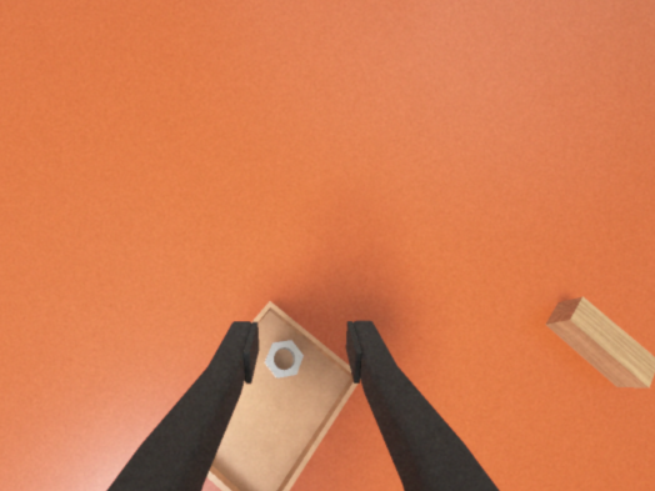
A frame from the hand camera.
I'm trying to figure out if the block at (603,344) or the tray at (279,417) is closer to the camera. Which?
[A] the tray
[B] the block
[A] the tray
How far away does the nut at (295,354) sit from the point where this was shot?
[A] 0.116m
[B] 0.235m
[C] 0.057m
[B] 0.235m
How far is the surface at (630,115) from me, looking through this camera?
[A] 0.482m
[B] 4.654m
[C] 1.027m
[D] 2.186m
[A] 0.482m
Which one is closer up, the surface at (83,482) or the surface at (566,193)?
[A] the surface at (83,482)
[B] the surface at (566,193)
[A] the surface at (83,482)
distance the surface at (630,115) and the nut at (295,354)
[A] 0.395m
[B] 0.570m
[B] 0.570m
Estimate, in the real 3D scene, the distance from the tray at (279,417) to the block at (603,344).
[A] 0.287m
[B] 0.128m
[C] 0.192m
[A] 0.287m
